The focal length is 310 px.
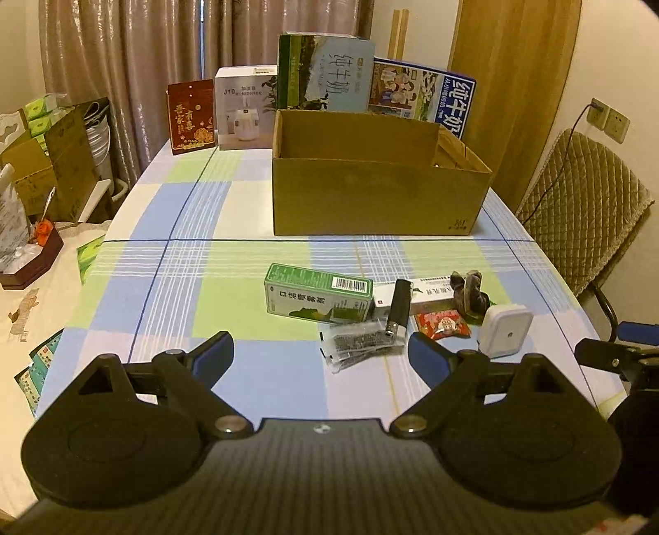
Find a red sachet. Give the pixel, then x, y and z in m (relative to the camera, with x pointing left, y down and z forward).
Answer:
(443, 323), at (-0.148, 0.076, 0.349)

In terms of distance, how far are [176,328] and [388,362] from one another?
249 millimetres

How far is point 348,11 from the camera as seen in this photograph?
114.1 centimetres

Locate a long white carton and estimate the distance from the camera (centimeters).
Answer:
(428, 294), 36.9 centimeters

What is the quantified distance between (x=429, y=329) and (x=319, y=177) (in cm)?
23.9

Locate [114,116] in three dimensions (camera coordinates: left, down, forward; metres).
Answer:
(1.107, -0.776, 1.231)

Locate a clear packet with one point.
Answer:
(358,346)

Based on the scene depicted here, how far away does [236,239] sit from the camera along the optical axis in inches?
17.88

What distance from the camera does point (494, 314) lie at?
0.310 metres

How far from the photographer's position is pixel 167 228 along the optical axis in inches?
18.02

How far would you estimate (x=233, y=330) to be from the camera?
33.9cm

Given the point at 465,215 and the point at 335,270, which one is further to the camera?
the point at 465,215

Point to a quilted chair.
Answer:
(585, 206)

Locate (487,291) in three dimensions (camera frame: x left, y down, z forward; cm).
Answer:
(-24.9, 4.6, 41.6)

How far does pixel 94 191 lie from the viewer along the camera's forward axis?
3.640 feet

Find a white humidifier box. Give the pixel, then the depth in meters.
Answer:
(245,107), 0.601 meters

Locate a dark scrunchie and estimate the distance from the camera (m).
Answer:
(470, 290), 0.343 m

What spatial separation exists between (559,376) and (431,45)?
1.012m

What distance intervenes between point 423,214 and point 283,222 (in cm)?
21.6

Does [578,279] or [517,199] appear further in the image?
[517,199]

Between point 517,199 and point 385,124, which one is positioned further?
point 517,199

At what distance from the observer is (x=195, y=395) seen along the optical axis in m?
0.070

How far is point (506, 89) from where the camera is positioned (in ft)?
2.371
